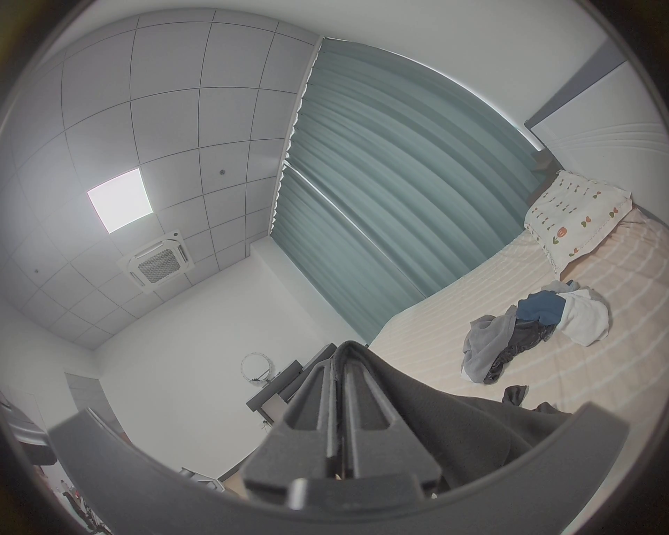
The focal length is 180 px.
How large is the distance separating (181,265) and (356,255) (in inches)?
104.74

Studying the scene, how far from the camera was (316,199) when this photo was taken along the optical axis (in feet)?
7.56

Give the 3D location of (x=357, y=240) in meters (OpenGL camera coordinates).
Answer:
(0.289, 0.333, -2.203)

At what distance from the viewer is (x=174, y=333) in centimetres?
234.0

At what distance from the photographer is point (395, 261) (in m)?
1.97

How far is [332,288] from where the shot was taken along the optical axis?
3.01m

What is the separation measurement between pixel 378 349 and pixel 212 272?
3.18 m

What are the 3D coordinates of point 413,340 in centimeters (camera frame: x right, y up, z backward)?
(52.5, -48.2, -109.0)

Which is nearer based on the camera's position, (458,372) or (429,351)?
(458,372)

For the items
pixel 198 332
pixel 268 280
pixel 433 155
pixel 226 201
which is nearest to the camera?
pixel 433 155

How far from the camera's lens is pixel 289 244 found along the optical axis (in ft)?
10.71

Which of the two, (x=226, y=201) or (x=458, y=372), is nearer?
(x=458, y=372)

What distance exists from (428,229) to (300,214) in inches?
71.93

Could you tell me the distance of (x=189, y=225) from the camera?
1.95m

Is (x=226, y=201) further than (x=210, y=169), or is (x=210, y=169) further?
(x=226, y=201)

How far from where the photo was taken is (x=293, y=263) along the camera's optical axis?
3447 mm

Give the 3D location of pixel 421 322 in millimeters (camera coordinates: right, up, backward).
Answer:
(651, -402, -1233)

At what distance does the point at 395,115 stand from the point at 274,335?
3.43 m

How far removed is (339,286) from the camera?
112.19 inches

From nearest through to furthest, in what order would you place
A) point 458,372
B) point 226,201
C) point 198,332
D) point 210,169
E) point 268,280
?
point 458,372, point 210,169, point 226,201, point 198,332, point 268,280

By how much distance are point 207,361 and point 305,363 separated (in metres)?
1.64

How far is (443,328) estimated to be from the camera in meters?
0.90

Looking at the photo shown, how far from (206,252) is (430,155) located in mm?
3226
